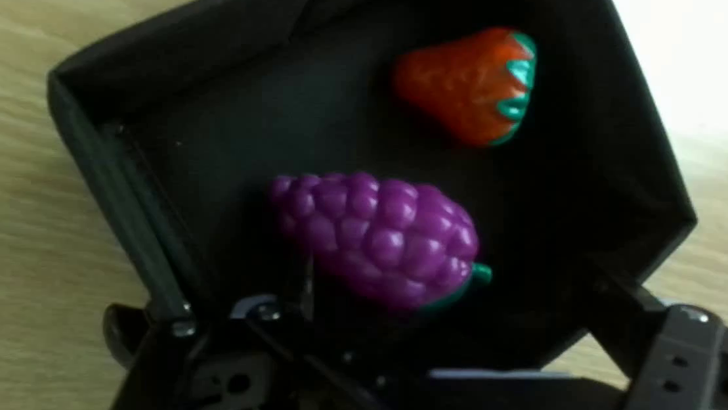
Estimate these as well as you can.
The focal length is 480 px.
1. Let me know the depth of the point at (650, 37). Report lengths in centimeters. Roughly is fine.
approx. 25 cm
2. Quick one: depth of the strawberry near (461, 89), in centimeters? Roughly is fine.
approx. 19 cm
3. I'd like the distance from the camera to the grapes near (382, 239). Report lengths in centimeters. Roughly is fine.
approx. 16 cm
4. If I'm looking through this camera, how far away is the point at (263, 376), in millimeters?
approx. 114 mm
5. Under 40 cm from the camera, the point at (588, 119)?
yes
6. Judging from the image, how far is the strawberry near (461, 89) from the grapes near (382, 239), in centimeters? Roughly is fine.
approx. 7 cm
